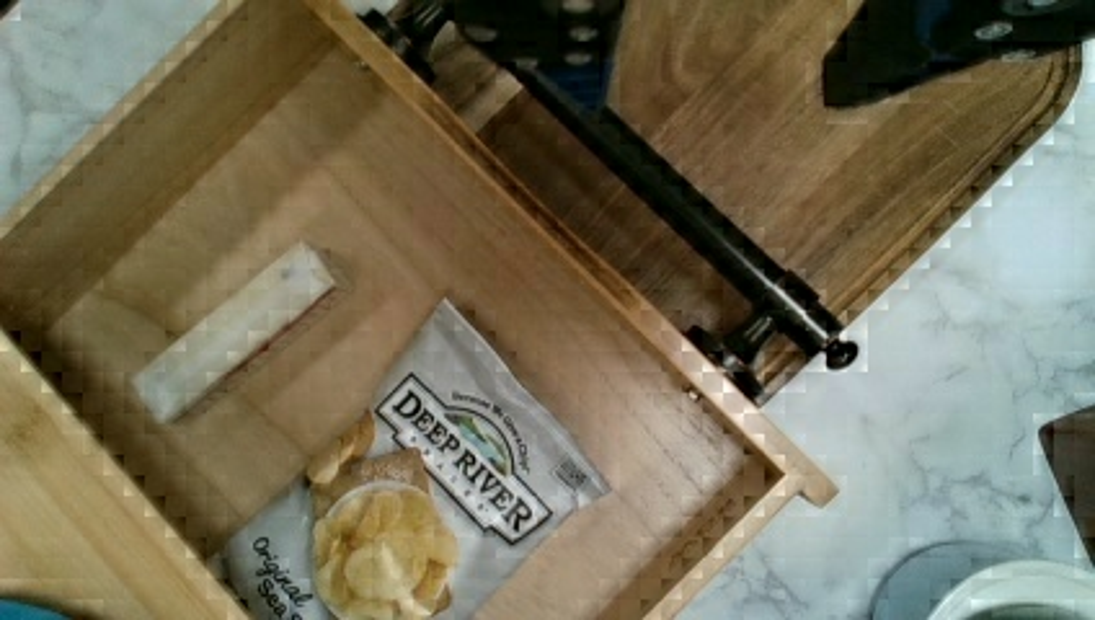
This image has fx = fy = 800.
Looking at the handle and the drawer, the one further back is the drawer.
The estimated length of the small pale bar is 12.1 cm.
The depth of the cutting board is 44.4 cm.
The width of the small pale bar is 3.2 cm.
The z-distance from the camera to the chip bag is 39.8 cm.
